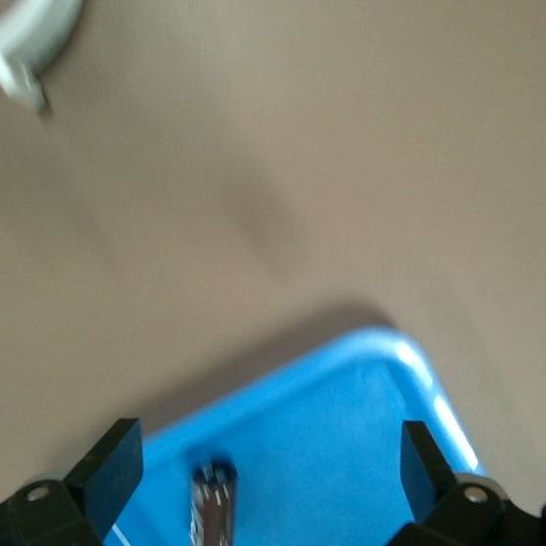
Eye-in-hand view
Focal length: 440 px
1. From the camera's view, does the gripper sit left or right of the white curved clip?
right
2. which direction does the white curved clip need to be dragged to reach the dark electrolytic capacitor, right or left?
right
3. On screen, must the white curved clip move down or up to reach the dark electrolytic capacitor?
down
